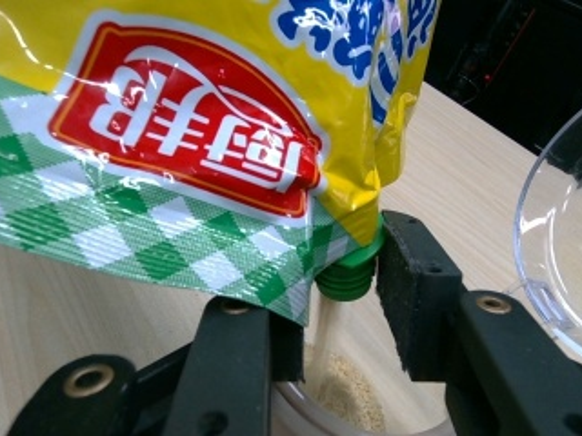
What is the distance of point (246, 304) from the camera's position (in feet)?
0.242

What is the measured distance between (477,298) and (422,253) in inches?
0.58

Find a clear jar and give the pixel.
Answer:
[342,406]

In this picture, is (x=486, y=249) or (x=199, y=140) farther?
(x=486, y=249)

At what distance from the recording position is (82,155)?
0.211 feet

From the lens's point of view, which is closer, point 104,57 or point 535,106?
point 104,57

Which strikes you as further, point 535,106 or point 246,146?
point 535,106

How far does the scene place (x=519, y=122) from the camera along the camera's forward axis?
5.635 ft

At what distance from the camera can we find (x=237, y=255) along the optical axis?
0.071 m

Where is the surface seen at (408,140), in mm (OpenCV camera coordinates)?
(125, -82, 414)

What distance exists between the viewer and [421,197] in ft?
1.113

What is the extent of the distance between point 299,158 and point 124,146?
0.030 meters

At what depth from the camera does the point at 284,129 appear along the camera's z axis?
7.4 cm

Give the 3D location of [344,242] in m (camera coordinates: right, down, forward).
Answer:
(0.012, 0.006, 0.088)

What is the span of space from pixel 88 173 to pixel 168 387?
38 millimetres

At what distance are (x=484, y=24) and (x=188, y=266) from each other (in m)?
2.149

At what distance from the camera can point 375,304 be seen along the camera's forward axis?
0.238 metres

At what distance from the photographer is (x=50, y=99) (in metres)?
0.063
